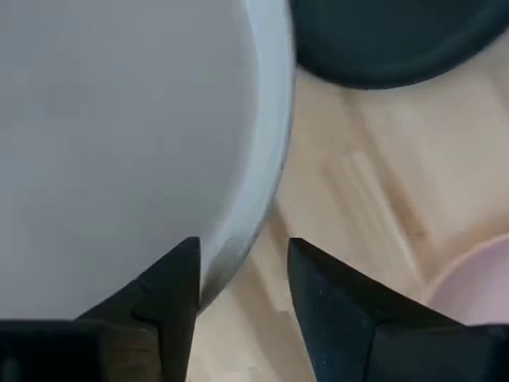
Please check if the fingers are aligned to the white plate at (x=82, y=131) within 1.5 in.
no

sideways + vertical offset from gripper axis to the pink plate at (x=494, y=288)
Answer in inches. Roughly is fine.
right: 8 in, down: 4 in

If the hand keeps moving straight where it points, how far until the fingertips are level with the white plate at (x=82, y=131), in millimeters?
approximately 41 mm

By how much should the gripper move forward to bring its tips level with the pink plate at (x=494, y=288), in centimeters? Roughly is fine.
approximately 12 cm

